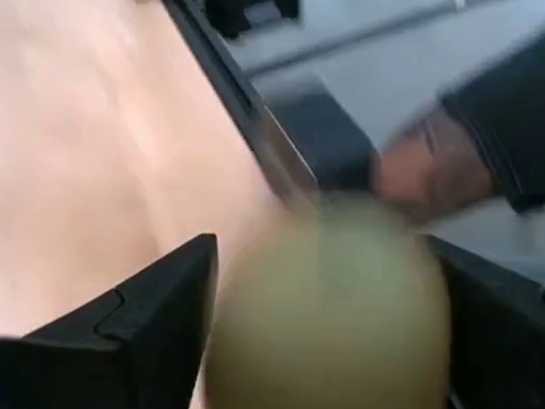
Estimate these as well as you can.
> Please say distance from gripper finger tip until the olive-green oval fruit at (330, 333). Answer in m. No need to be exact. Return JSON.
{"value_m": 0.03}
